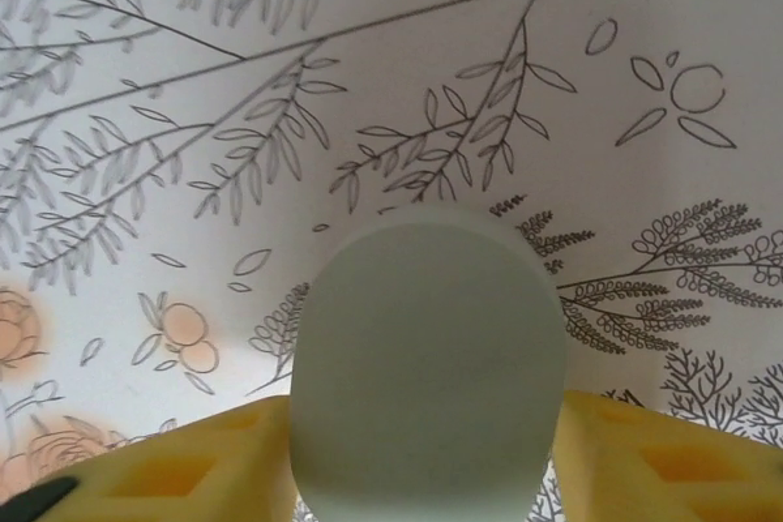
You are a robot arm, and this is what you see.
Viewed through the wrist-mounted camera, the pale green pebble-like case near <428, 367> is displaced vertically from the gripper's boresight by 16 millimeters up.
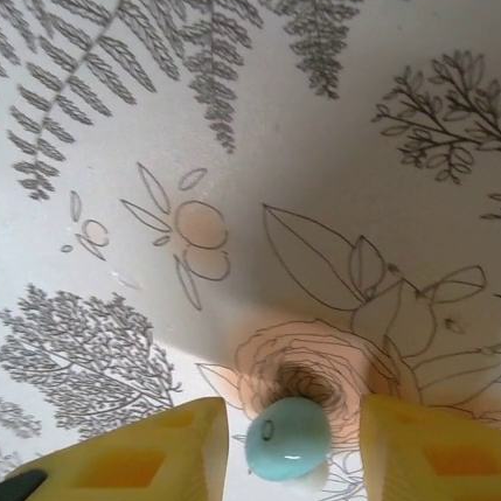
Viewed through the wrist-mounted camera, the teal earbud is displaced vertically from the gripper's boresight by 4 millimeters down.
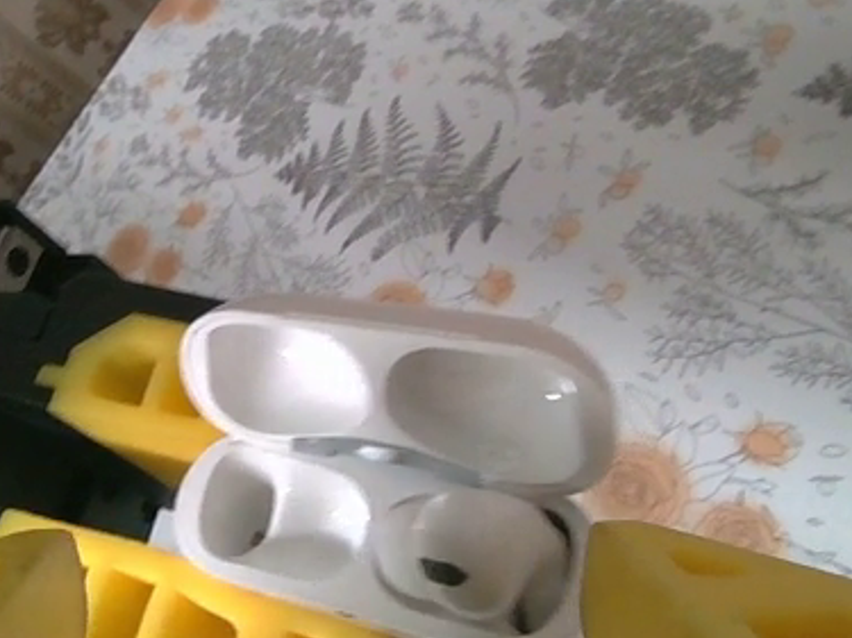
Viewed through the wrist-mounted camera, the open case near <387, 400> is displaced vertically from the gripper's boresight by 3 millimeters up.
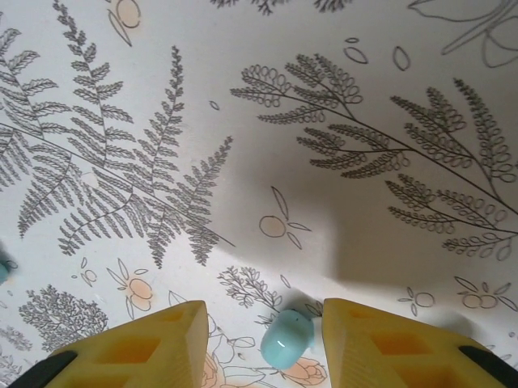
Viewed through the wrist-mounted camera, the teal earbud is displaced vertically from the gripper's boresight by 16 millimeters down.
